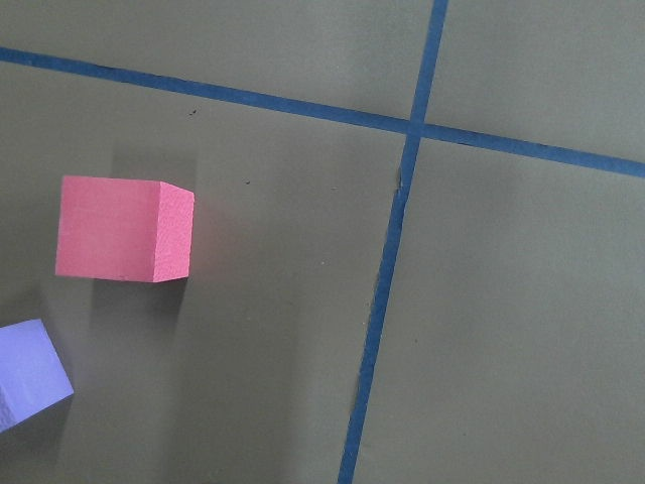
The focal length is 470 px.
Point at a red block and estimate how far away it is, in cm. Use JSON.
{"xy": [122, 227], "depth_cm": 27.7}
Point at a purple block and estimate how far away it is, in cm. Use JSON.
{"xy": [30, 368], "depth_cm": 31.1}
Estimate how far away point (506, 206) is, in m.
0.32
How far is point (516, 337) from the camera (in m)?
0.32
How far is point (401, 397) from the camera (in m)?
0.33
